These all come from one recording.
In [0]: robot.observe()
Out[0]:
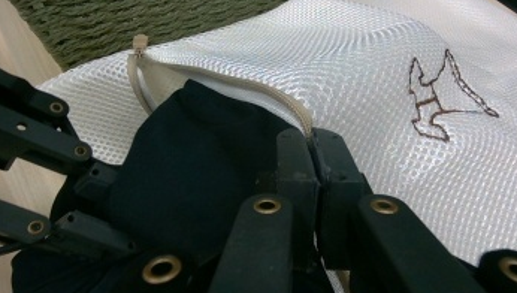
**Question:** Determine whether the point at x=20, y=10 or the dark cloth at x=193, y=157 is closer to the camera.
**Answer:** the dark cloth at x=193, y=157

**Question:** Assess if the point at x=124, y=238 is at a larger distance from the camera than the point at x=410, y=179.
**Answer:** no

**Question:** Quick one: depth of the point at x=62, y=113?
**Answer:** 15.8 cm

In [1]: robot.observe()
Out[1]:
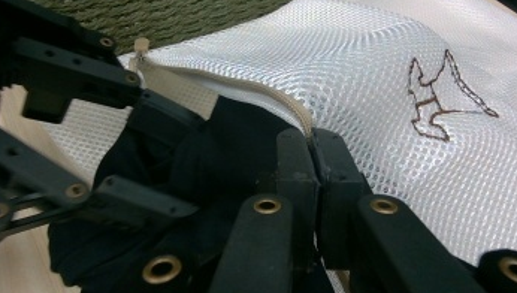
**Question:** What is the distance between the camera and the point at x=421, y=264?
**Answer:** 5.4 cm

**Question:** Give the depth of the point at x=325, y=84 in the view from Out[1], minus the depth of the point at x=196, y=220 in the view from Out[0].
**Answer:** 4.1 cm

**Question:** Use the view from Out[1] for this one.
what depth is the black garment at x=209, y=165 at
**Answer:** 15.4 cm

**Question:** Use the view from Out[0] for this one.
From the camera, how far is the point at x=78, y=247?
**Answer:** 12.3 cm

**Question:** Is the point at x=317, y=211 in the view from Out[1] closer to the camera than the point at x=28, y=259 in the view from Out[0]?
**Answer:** yes

